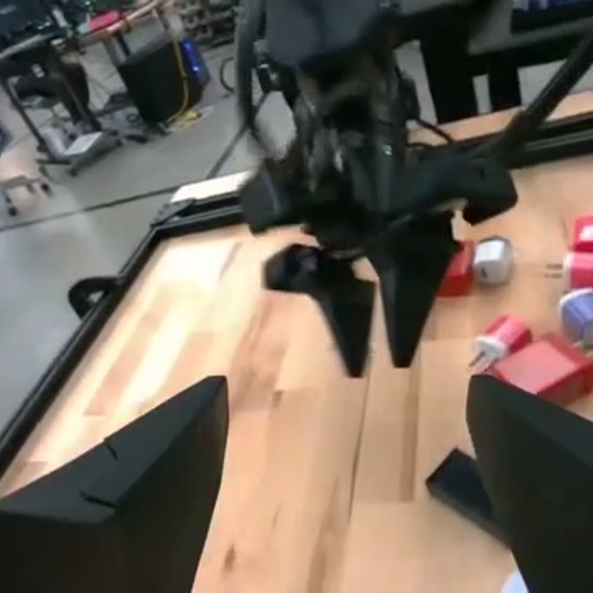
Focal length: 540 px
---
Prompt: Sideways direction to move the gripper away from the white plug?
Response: left

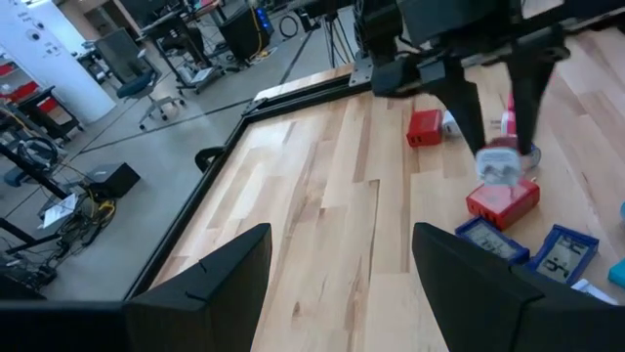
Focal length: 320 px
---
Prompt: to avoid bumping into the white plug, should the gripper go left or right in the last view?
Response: left

